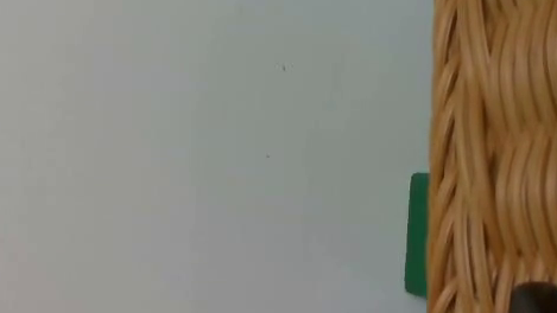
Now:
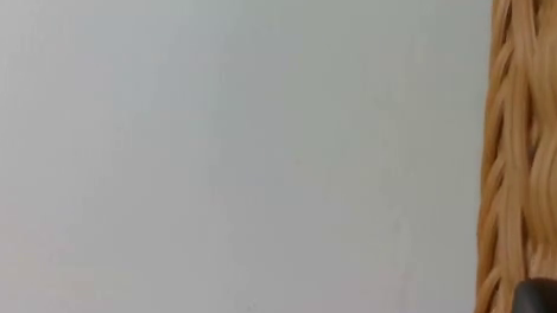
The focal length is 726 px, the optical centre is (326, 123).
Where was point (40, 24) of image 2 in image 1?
out of view
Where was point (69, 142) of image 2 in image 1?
out of view
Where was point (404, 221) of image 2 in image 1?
out of view
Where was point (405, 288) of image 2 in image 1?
out of view
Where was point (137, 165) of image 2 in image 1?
out of view
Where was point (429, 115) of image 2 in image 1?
out of view
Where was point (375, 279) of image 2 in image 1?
out of view
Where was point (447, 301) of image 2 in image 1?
out of view
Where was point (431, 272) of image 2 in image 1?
out of view
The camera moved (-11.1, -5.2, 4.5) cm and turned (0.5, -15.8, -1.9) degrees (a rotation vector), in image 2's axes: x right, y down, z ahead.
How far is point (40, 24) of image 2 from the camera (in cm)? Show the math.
In image 1: out of view, so can't triangulate
Estimated depth ≈ 18.2 cm
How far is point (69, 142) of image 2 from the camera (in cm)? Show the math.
In image 1: out of view, so can't triangulate
Estimated depth ≈ 18.1 cm
